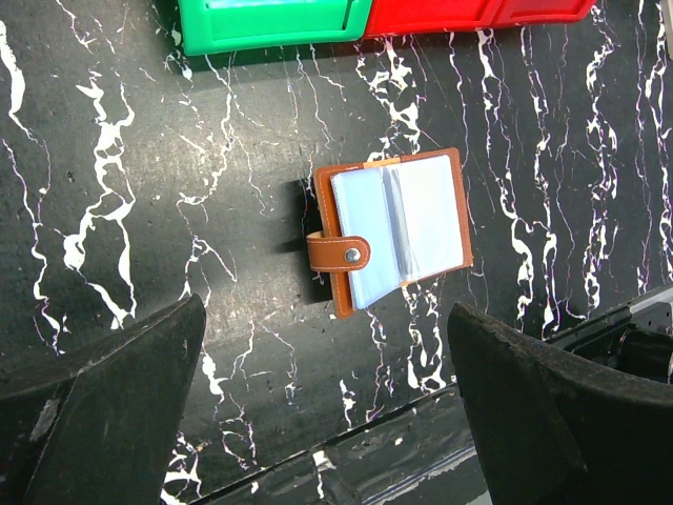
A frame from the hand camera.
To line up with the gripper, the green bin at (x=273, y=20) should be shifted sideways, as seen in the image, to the right.
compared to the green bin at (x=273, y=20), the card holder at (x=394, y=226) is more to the right in this shot.
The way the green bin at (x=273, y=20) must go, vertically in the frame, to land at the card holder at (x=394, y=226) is down.
